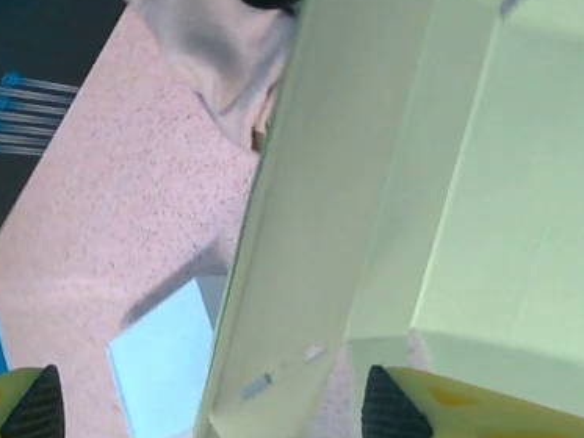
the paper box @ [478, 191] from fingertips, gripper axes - Right by 5.9 in, down by 3.5 in, forward by 9.2 in.
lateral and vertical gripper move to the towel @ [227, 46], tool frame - Right by 0.6 in, down by 2.2 in.
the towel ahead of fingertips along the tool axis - 16.6 in.
